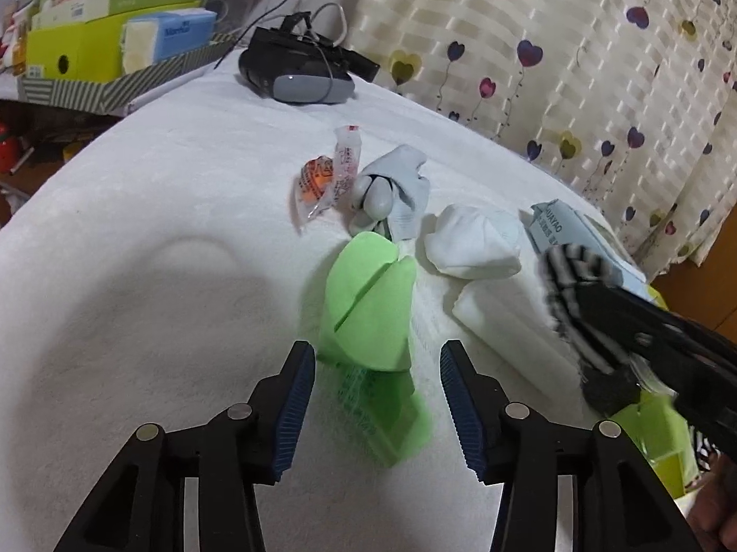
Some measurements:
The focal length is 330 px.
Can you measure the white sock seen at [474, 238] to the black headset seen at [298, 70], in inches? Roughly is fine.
~10 inches
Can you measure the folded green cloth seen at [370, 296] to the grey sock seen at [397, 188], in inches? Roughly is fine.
~3 inches
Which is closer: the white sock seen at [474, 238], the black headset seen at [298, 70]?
The white sock
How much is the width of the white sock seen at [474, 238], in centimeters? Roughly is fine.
~5 centimeters
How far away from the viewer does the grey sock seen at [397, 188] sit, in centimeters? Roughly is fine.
~20 centimeters
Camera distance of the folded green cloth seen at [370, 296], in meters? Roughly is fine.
~0.15 meters
